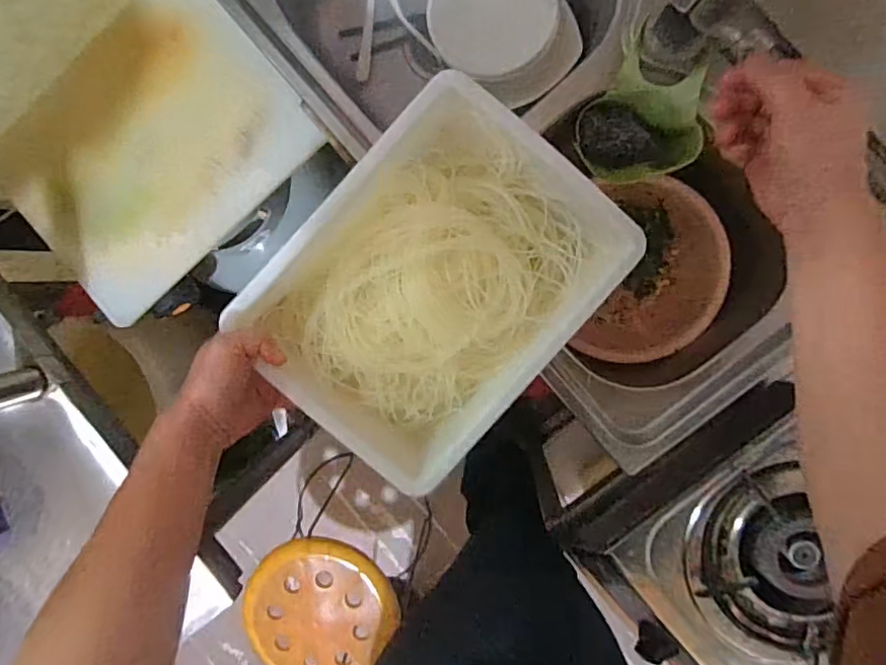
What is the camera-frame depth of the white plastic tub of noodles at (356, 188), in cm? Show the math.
Edges: (554, 147), (310, 416)
Physical size across the view ≈ 33.4 cm
Apparent size = √((554 - 310)² + (416 - 147)²) = 363 px
Focal length ≈ 570 px
Depth = focal length × physical size / apparent size = 570 × 33.4 / 363 = 52.4 cm
